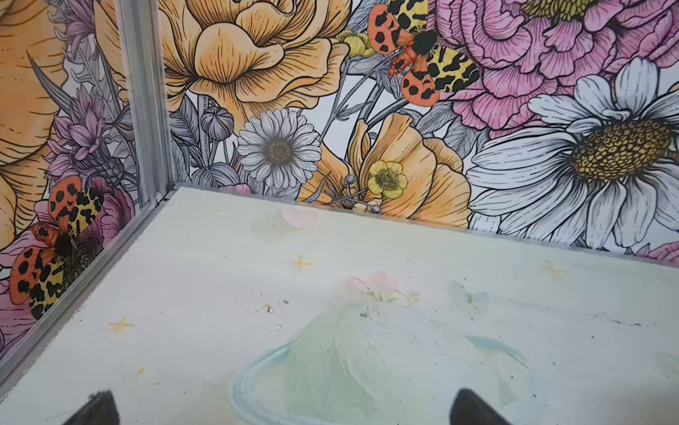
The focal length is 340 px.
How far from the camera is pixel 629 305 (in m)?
0.454

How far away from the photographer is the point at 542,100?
476mm

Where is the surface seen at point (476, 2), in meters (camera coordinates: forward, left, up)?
(0.427, -0.153, 0.226)

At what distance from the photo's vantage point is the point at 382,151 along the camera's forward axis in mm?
511

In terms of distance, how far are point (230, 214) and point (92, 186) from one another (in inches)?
6.88

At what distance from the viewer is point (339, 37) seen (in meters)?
0.442

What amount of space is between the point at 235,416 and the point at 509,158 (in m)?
0.460

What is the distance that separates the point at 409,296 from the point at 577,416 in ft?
0.524

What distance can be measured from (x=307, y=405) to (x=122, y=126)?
402mm

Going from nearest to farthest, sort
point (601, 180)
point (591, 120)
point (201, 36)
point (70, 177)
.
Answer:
point (70, 177) → point (201, 36) → point (591, 120) → point (601, 180)

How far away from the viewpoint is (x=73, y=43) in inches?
12.58

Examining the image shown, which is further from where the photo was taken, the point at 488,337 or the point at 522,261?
the point at 522,261

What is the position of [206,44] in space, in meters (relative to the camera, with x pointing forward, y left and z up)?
(0.443, 0.183, 0.214)

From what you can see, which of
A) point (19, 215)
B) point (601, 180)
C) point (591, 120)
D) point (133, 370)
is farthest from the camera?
point (601, 180)

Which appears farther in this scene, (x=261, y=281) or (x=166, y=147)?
(x=166, y=147)

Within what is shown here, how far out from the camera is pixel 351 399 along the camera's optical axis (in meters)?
0.278

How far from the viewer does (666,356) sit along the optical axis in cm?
39.3

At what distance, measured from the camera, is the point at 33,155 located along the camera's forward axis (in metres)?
0.285

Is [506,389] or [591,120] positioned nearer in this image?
[506,389]

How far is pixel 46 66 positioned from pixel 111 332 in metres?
0.246

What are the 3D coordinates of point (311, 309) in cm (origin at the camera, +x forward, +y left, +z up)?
(34.8, 3.2, -9.4)

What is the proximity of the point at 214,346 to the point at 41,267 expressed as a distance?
0.694ft

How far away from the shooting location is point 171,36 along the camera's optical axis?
0.438m
